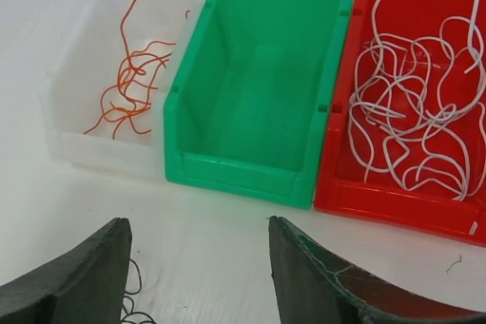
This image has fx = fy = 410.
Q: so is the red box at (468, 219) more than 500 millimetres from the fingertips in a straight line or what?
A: no
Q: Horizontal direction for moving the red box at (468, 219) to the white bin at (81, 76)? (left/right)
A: left
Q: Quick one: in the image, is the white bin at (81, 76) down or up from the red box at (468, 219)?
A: up
